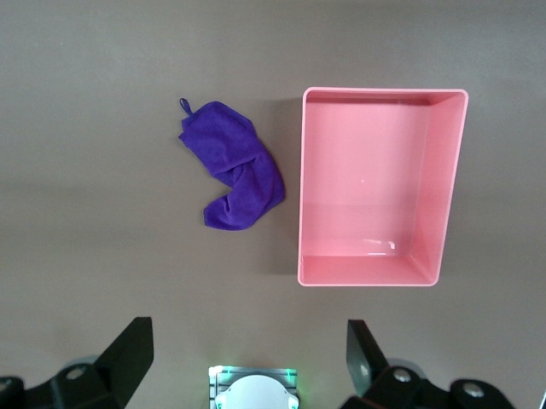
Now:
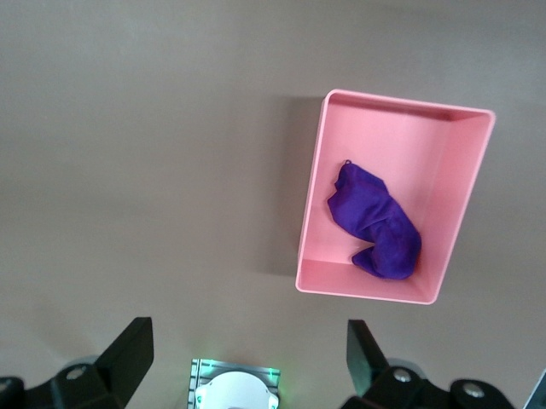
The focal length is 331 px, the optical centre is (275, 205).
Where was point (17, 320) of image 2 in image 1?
[38, 346]
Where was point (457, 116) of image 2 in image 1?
[435, 99]
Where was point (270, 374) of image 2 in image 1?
[287, 375]
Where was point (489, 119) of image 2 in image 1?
[463, 98]
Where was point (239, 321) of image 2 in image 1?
[250, 324]
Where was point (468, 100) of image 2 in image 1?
[444, 84]
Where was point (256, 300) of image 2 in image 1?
[264, 302]
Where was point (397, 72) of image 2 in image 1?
[371, 65]
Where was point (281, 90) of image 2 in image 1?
[263, 96]
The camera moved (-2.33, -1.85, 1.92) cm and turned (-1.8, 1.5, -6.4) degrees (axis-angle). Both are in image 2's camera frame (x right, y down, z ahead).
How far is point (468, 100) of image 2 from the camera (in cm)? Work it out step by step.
In image 1: (444, 84)
Lens distortion: small
Without the rotation = (444, 84) rotated by (1.8, -1.5, 6.4) degrees = (448, 93)
Shift in x = 448 − 468 = -20 px
Pixels from centre = 448 − 275 = 173 px
Depth = (focal length × move right − pixels from centre × move ahead) ÷ shift = (331 × (-2.33) − 173 × 1.92) ÷ (-20) = (-771.23 − 332.16) ÷ (-20) = -1103.39 ÷ (-20) = 55.2 cm
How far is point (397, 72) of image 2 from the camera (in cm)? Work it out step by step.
In image 1: (371, 65)
Lens distortion: small
Without the rotation = (371, 65) rotated by (1.8, -1.5, 6.4) degrees = (379, 65)
Shift in x = 379 − 397 = -18 px
Pixels from centre = 379 − 275 = 104 px
Depth = (focal length × move right − pixels from centre × move ahead) ÷ shift = (331 × (-2.33) − 104 × 1.92) ÷ (-18) = (-771.23 − 199.68) ÷ (-18) = -970.91 ÷ (-18) = 53.9 cm
